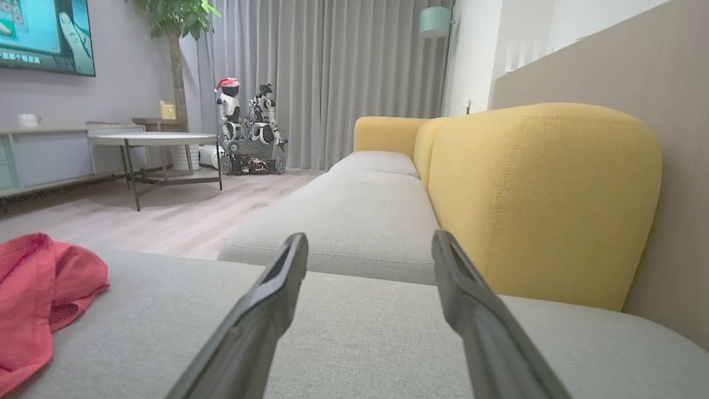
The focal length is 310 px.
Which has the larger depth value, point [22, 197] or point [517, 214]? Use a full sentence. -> Measured from the camera, the farther of point [22, 197] and point [517, 214] is point [22, 197].
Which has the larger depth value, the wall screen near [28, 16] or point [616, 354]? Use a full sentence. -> Measured from the camera, the farther of the wall screen near [28, 16] and point [616, 354] is the wall screen near [28, 16].
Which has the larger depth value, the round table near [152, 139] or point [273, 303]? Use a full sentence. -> Measured from the camera, the farther of the round table near [152, 139] and point [273, 303] is the round table near [152, 139].
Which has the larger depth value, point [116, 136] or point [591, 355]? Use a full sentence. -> Measured from the camera, the farther of point [116, 136] and point [591, 355] is point [116, 136].
